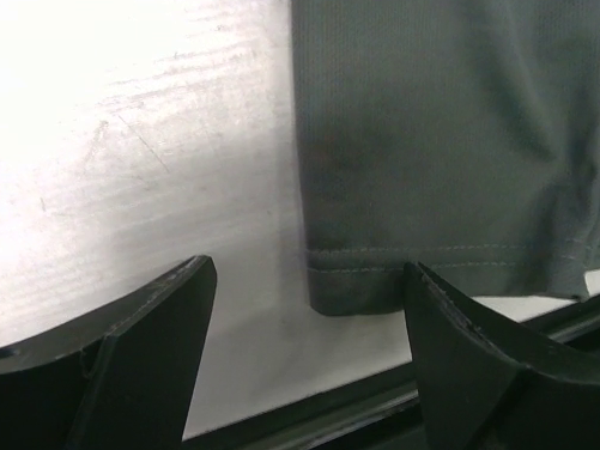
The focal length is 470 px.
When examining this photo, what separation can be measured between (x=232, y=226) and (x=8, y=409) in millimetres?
99

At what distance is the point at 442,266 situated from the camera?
0.556 feet

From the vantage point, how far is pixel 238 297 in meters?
0.159

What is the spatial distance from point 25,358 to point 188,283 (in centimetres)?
5.6

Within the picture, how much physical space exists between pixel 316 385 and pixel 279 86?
0.345 feet

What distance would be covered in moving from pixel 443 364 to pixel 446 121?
9.4cm

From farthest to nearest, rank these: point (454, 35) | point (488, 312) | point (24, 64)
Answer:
point (454, 35) → point (24, 64) → point (488, 312)

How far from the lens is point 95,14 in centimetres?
13.4

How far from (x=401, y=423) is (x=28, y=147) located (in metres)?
0.160

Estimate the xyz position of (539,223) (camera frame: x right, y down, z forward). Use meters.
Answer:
(0.091, -0.001, 0.174)

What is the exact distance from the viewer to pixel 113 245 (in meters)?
0.147

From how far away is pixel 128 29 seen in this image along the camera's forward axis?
0.136m

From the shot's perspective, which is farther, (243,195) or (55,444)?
(243,195)

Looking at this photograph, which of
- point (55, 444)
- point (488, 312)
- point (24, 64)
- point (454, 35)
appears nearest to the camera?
point (55, 444)

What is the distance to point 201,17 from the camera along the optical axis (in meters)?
0.139

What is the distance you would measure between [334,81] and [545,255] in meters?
0.104

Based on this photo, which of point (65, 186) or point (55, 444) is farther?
point (65, 186)

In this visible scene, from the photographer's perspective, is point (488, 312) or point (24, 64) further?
point (24, 64)

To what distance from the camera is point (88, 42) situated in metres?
0.135

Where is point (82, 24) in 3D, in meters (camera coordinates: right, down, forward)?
(-0.061, -0.057, 0.133)

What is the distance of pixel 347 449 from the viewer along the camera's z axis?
0.180m

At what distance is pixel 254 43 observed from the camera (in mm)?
144

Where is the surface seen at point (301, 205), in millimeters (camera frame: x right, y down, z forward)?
(1, -7, 157)
